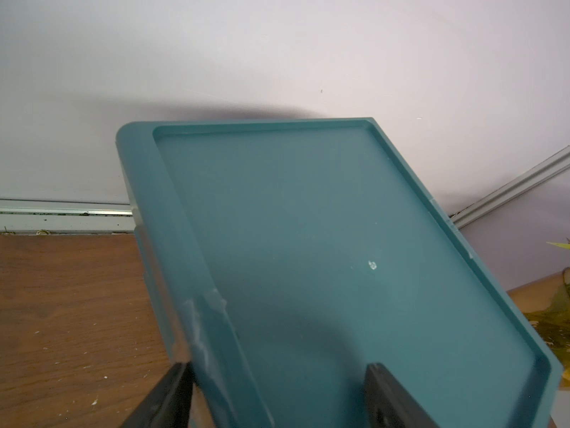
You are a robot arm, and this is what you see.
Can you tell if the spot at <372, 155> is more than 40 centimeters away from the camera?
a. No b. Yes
a
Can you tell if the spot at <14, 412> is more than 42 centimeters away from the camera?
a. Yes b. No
b
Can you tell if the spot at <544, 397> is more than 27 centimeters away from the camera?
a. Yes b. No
b
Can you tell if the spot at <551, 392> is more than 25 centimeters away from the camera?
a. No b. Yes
a
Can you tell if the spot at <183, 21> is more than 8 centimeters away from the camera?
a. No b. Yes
b
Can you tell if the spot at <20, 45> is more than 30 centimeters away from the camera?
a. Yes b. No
b
